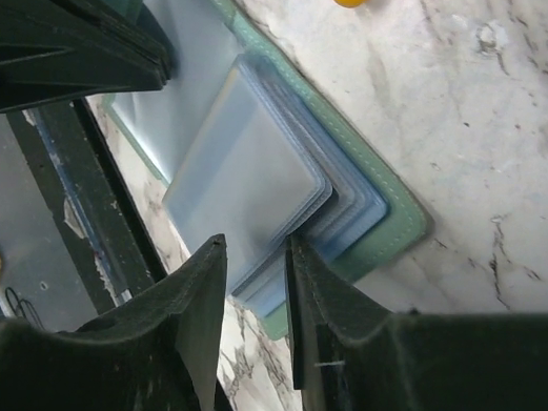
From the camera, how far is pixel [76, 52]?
About 153 mm

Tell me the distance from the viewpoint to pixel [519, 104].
About 103 mm

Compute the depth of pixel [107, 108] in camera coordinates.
About 239 mm

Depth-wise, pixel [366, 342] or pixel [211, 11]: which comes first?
Pixel [366, 342]

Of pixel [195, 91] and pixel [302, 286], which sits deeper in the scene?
Pixel [195, 91]

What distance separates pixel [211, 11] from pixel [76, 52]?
About 54 mm

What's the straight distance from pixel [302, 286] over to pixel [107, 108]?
About 190 mm

